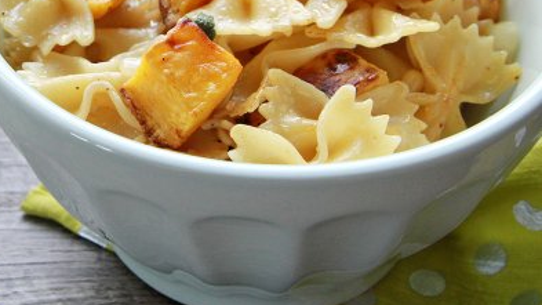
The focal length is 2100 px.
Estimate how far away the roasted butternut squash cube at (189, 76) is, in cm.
50.7
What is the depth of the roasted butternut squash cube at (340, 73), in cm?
52.2
